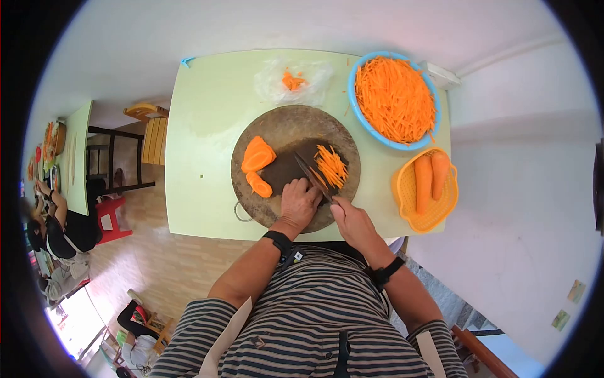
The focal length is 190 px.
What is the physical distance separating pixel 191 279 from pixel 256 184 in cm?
122.4

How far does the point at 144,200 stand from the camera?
3.388 ft

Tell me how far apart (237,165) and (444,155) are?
0.574 m

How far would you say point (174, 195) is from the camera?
0.481 meters

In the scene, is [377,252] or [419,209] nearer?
[377,252]

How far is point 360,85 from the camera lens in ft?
1.391

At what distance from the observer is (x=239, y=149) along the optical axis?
1.514 ft

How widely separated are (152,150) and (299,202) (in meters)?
1.057

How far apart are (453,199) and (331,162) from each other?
408 millimetres

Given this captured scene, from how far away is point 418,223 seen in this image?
53.5 cm

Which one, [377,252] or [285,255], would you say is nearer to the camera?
[377,252]

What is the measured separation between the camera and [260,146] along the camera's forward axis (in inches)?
17.20

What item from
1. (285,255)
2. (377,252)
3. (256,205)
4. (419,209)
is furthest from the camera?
(419,209)

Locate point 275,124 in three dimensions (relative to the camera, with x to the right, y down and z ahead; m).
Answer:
(-0.102, -0.158, 0.468)

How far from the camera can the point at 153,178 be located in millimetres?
1085

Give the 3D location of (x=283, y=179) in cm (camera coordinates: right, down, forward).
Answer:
(-8.0, -1.9, 47.9)

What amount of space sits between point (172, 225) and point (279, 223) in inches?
14.83

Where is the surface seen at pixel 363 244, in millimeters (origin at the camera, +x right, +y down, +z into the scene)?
(100, 119, 379)

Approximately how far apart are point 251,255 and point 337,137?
350 mm

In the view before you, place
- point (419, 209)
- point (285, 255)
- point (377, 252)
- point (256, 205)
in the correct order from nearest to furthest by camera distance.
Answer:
1. point (377, 252)
2. point (285, 255)
3. point (256, 205)
4. point (419, 209)

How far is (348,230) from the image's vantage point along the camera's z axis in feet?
1.291

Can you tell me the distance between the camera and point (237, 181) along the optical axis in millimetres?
471
